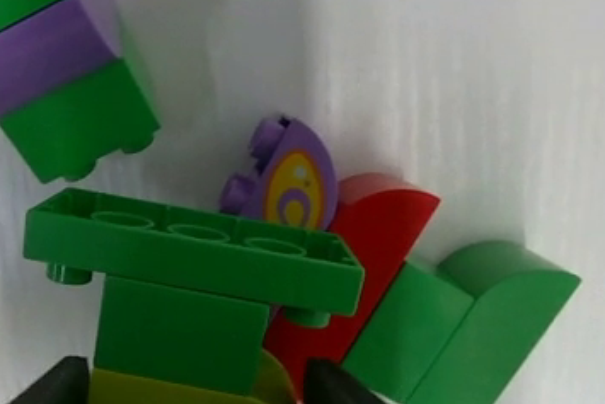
What size is the green brick @ (162,333) along its longest edge? [inches] Use a full sentence. The span of the green brick @ (162,333) along its longest direction is 1.2 inches.
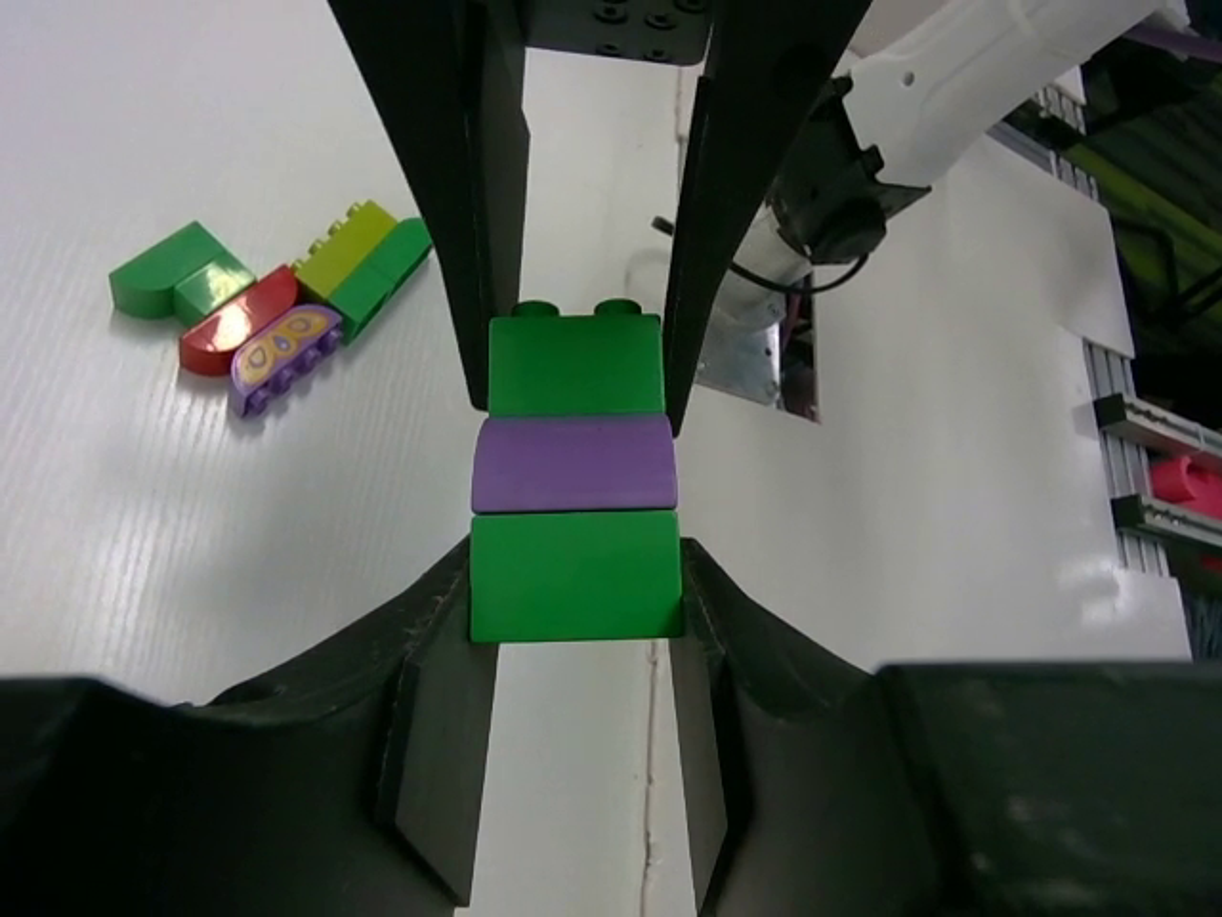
What size is the purple brick @ (537,463) along its longest edge? [inches] Use a full sentence. The span of the purple brick @ (537,463) along its longest direction is 1.3 inches.
